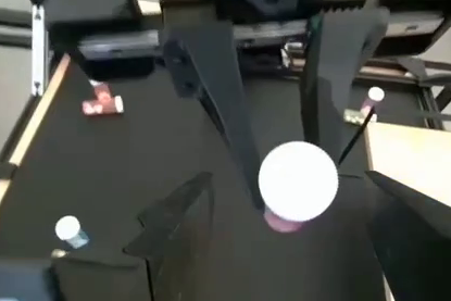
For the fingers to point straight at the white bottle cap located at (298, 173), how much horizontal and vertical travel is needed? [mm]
4 millimetres right; 0 millimetres up

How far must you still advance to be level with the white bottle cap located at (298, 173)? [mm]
7 millimetres

